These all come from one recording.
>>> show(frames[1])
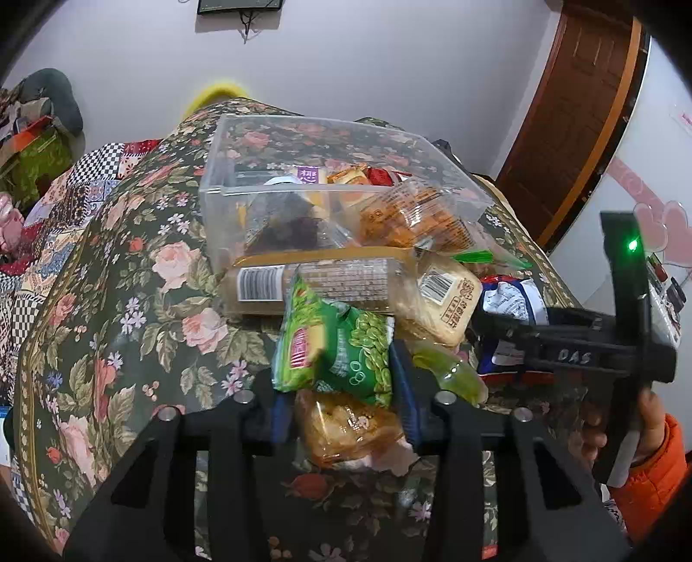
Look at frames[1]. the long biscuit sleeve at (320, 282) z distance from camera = 141mm
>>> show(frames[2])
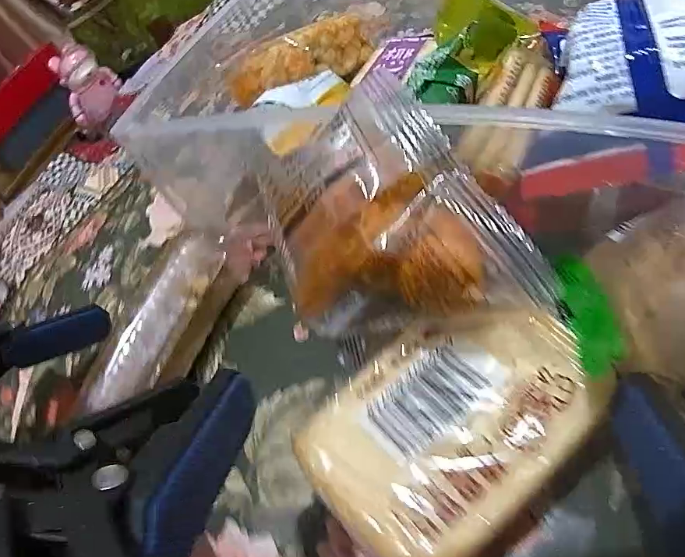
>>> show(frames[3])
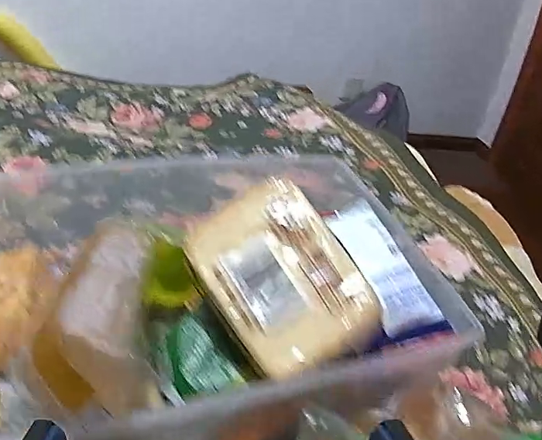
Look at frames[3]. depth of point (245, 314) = 178mm
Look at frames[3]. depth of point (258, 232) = 190mm
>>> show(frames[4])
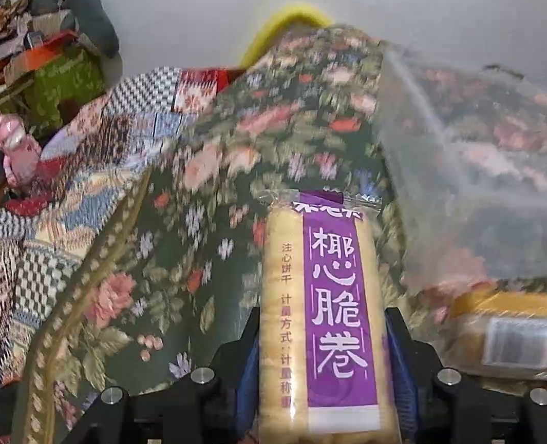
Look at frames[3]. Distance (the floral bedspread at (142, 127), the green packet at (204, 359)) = 399mm
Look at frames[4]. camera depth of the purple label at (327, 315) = 94mm
